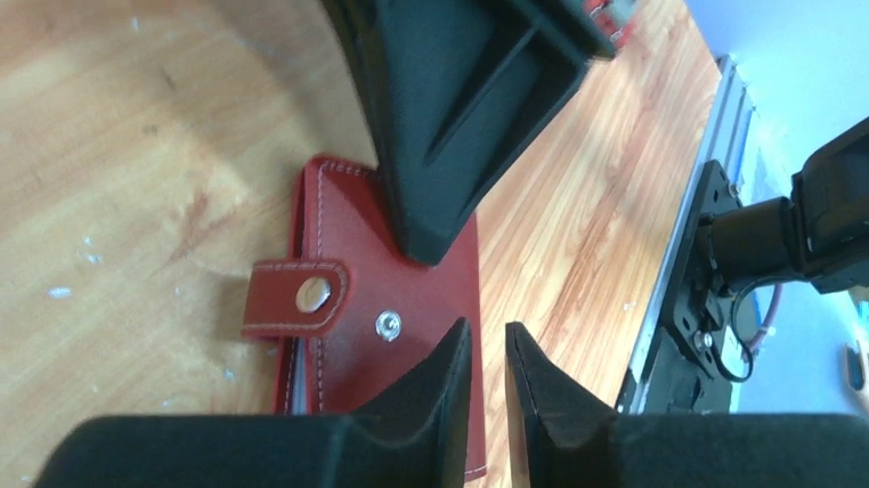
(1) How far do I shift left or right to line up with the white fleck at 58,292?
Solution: The lateral move that lines the hand up with the white fleck at 58,292 is 4.2 inches left.
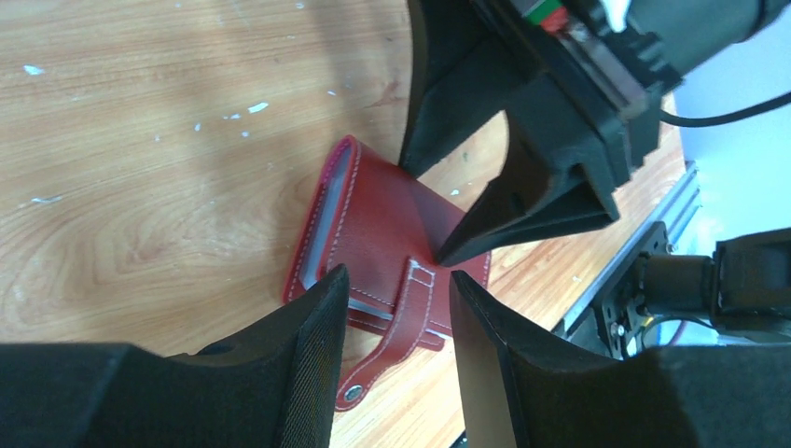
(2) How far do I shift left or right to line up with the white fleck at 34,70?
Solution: The lateral move that lines the hand up with the white fleck at 34,70 is 4.5 inches left.
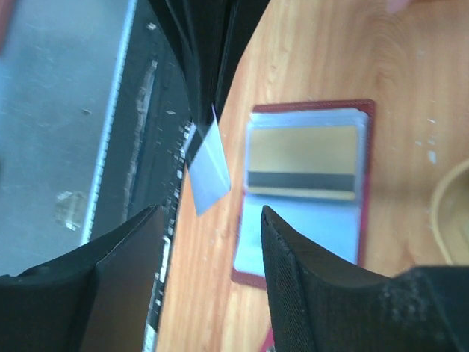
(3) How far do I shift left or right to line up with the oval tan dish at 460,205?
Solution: The lateral move that lines the hand up with the oval tan dish at 460,205 is 6.5 inches right.
